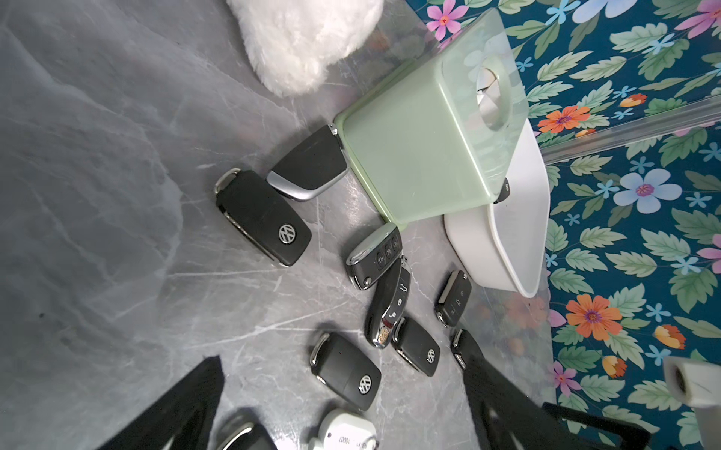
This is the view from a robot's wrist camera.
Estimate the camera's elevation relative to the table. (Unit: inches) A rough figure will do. 7
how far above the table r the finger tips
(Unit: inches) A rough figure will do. 4
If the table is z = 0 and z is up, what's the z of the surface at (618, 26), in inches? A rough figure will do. 7
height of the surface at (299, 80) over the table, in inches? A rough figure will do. 1
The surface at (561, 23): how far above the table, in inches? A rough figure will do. 5
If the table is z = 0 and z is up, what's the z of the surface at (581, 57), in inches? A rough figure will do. 5
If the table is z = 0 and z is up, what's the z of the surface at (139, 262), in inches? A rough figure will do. 0
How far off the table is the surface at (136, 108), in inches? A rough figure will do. 0
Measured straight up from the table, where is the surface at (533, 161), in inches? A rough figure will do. 2
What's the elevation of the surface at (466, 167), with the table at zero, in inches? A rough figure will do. 4
